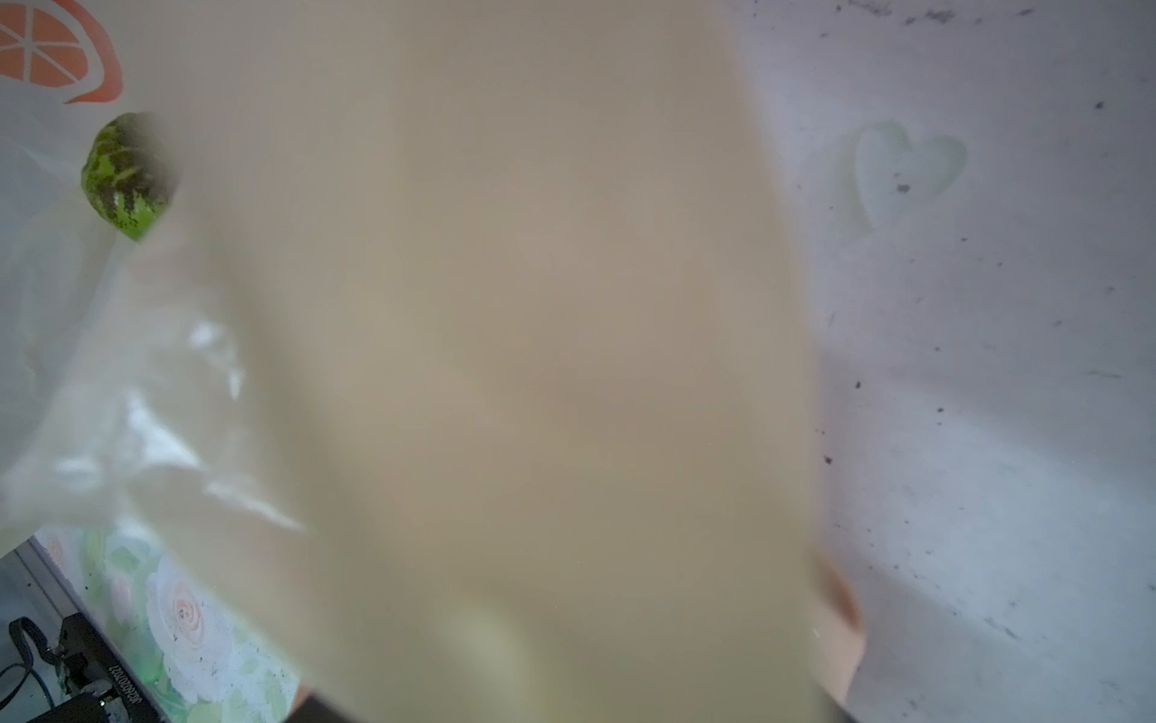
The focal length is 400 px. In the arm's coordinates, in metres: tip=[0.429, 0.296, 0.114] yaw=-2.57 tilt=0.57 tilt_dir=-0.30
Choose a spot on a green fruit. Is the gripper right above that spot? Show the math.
Green fruit: pixel (126, 176)
Spot straight below the gripper: (643, 491)
Offset right in the image ≈ -0.365 m
Offset up in the image ≈ 0.183 m
Image right, in the arm's axes = (cos(yaw), sin(yaw)) = (cos(-2.57), sin(-2.57)) = (-0.841, -0.541)
Image up, in the arm's axes = (-sin(yaw), cos(yaw)) = (0.541, -0.841)
Move = offset right × image right + offset up × image up = -0.365 × (-0.841, -0.541) + 0.183 × (0.541, -0.841) = (0.406, 0.044) m
Goal = tip + move = (0.429, 0.296) + (0.406, 0.044) = (0.835, 0.340) m
Length of the move = √(0.406² + 0.044²) = 0.408 m
Lined up (within 0.02 m)? 0.408 ≥ 0.02, so no
